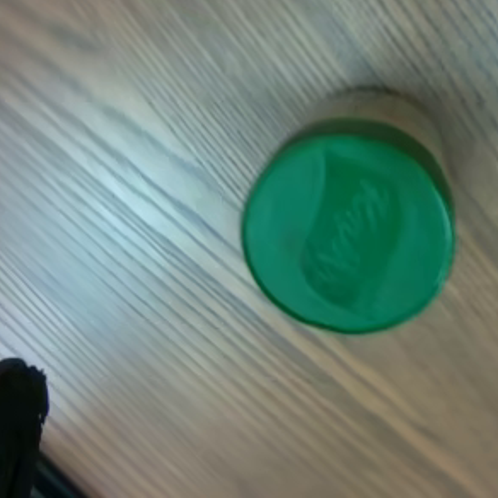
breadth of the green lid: 62 mm
